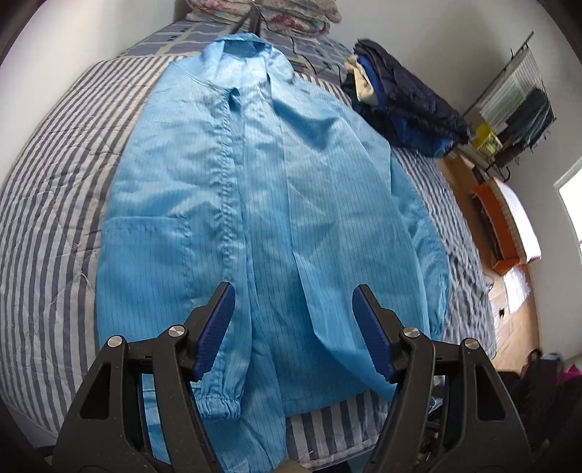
Give the 3D distance separating the point at (282, 165) and the point at (232, 392). Round it.
Answer:
26 centimetres
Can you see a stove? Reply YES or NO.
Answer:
NO
What is the depth value of the large light-blue coat located at (254, 182)? Round it.
Answer:
26 centimetres
